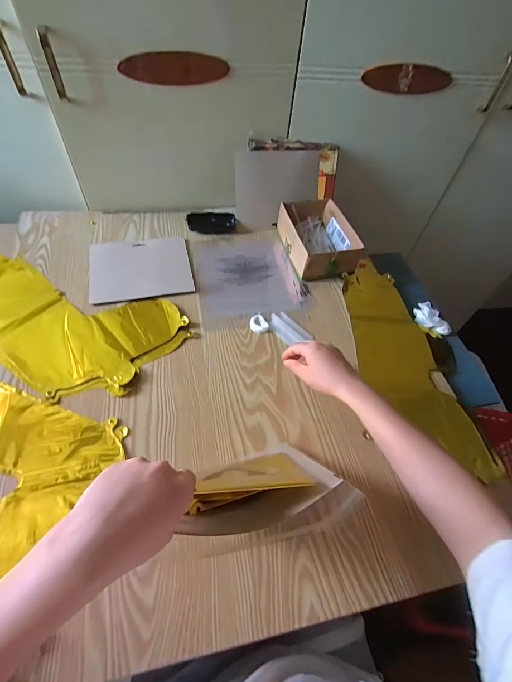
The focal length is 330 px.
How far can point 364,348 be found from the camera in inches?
25.04

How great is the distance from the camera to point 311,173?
2.479 ft

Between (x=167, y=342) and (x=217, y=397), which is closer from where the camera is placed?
(x=217, y=397)

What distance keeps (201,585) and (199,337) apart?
355mm

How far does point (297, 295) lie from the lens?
0.663 metres

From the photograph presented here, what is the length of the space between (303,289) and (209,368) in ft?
0.883

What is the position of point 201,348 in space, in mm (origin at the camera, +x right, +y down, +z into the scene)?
(-95, 13, 568)

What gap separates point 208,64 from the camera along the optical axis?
606mm

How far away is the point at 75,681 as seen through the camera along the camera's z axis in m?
0.323

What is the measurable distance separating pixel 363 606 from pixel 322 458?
16.7 centimetres

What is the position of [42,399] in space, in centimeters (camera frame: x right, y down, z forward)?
(-32.0, 8.7, 48.9)

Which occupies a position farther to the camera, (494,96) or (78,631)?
(494,96)

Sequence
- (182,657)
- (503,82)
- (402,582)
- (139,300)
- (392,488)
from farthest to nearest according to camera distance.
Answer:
(503,82), (139,300), (392,488), (402,582), (182,657)

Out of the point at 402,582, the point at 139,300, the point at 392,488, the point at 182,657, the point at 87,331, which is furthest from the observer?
the point at 139,300

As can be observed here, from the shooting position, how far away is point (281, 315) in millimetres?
625

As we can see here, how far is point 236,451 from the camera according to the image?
46.7cm

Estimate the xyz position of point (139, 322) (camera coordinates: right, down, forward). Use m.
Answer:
(-0.210, -0.034, 0.584)

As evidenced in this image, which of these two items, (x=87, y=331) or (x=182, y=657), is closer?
(x=182, y=657)

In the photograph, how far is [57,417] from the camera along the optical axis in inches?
18.50

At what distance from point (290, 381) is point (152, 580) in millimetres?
318

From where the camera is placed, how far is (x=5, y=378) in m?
0.506

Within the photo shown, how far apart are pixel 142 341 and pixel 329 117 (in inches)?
28.36

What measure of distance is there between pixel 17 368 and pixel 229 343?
34.0 centimetres
